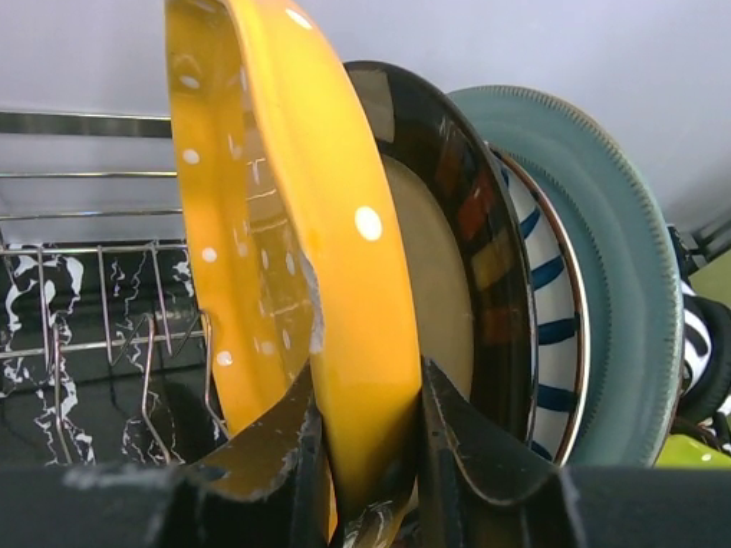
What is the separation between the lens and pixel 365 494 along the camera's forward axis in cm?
11.3

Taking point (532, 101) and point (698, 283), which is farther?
point (698, 283)

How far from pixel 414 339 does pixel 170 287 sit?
284 mm

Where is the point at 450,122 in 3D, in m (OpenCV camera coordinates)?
(0.027, -0.048, 0.180)

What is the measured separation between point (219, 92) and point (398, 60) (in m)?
0.123

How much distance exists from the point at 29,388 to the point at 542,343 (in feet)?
0.881

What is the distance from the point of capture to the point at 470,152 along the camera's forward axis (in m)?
0.173

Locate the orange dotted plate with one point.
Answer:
(285, 234)

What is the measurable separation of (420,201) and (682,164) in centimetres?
38.9

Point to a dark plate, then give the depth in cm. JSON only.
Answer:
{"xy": [471, 234], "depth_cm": 18.0}

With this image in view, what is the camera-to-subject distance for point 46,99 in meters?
0.262

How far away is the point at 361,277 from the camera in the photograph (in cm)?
10.4

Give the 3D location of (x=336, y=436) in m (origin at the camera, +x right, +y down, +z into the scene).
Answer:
(-0.005, 0.031, 0.106)

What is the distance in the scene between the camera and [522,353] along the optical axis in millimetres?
155

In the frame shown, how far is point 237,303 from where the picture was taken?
23.9cm

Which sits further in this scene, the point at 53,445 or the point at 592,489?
the point at 53,445

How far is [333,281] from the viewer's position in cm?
10.1

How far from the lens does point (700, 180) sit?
52.2cm

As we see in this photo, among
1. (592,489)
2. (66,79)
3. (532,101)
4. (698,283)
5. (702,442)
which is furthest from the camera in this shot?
(698,283)
